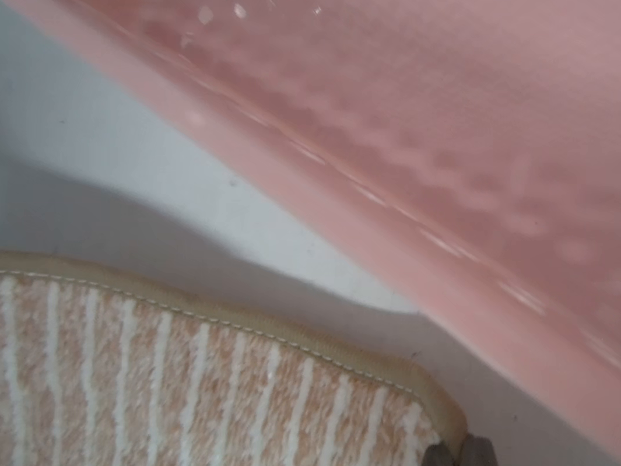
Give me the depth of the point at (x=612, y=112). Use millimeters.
about 95 mm
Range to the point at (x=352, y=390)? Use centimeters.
about 12 cm
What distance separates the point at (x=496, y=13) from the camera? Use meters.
about 0.11 m
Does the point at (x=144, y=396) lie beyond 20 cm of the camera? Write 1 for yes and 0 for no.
0
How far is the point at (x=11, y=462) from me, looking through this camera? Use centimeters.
about 16 cm
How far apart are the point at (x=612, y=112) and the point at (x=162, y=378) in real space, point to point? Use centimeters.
about 15 cm
